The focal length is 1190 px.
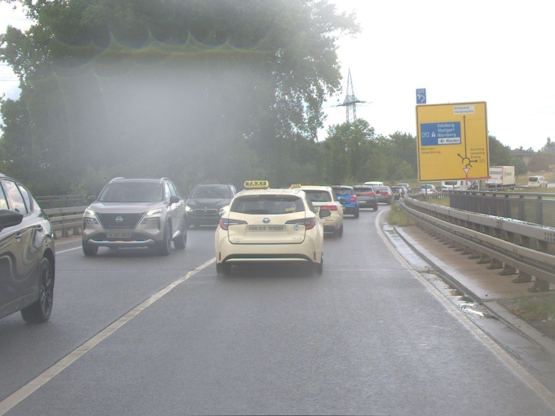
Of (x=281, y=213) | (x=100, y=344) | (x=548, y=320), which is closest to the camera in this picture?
(x=100, y=344)

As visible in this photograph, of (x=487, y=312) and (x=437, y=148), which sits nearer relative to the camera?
(x=487, y=312)

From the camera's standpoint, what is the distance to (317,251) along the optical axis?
18567 millimetres

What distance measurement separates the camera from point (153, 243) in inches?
1015

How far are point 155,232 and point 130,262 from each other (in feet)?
8.80

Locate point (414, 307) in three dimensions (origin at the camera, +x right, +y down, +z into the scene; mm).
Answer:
(1665, 1201, 14466)

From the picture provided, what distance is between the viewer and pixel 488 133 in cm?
6832

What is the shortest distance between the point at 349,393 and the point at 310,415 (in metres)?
0.82

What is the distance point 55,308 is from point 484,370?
584 cm

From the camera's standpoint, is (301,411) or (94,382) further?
(94,382)

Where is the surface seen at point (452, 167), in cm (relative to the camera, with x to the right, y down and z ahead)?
(1013, -234, 6875)

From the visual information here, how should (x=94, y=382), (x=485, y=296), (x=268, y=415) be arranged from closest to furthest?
(x=268, y=415), (x=94, y=382), (x=485, y=296)

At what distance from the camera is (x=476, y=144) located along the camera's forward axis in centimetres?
6848

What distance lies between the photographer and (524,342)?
37.9 feet

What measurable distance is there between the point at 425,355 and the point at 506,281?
6690 millimetres

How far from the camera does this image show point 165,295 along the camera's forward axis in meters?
16.0

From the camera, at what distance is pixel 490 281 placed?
17.3 meters

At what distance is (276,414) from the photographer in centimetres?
796

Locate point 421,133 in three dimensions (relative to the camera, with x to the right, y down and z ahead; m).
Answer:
(8.37, -4.29, 68.90)

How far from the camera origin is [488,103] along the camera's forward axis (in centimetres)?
6824

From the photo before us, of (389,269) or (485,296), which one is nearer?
(485,296)

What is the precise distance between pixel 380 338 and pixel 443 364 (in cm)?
162

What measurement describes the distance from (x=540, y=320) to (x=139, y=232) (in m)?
14.1
